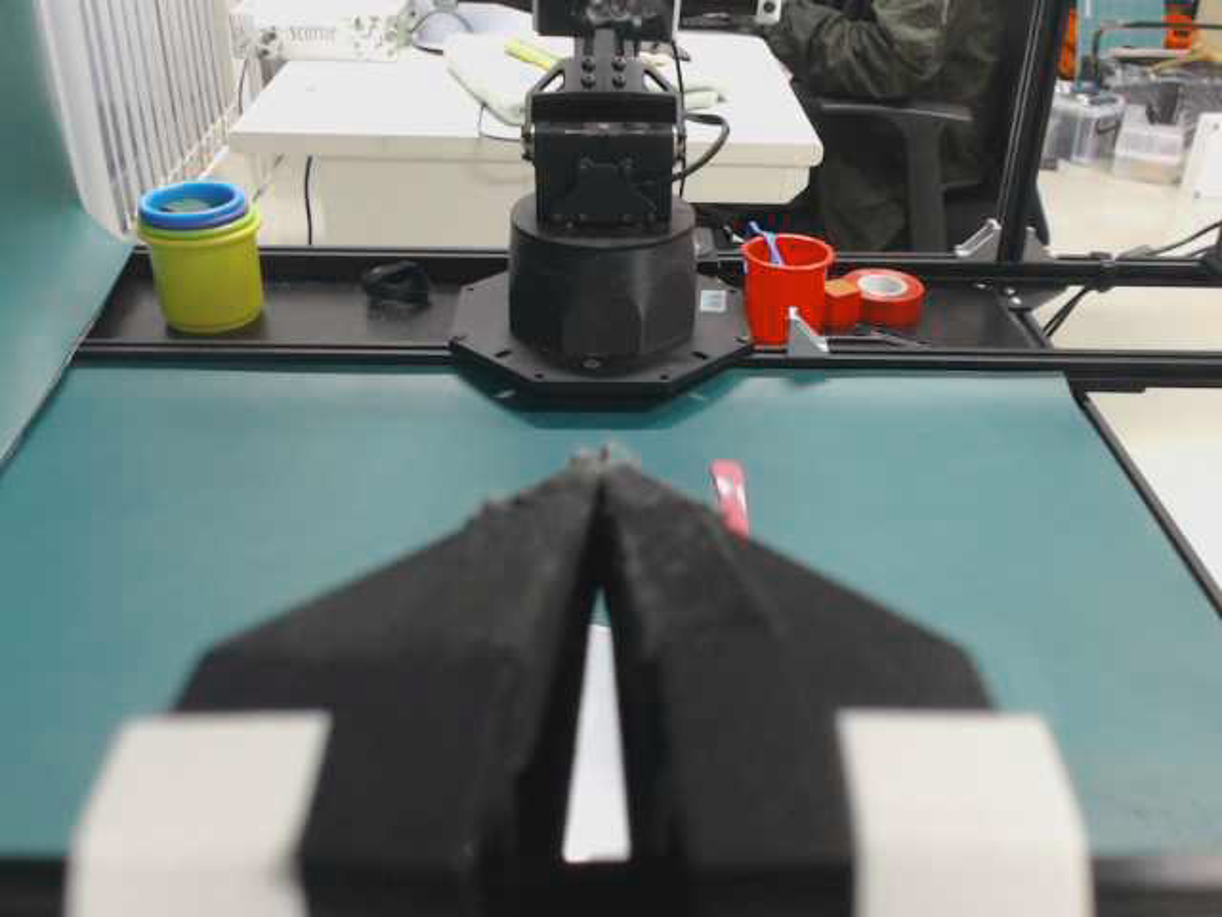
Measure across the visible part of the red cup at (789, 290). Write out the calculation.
Real size ~ 5.4 cm
Edge pixels: (745, 290), (823, 290)
Size in the image = 823 - 745 = 78 px
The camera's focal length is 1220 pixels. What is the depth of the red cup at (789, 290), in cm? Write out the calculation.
Distance = focal length * real size / size in the image = 1220 * 5.4 / 78 = 84.5 cm
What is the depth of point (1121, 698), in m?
0.547
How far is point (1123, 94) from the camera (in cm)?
369.7
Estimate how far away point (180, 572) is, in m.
0.616
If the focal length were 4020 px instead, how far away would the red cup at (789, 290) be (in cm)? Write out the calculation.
Distance = focal length * real size / size in the image = 4020 * 5.4 / 78 = 278.3 cm
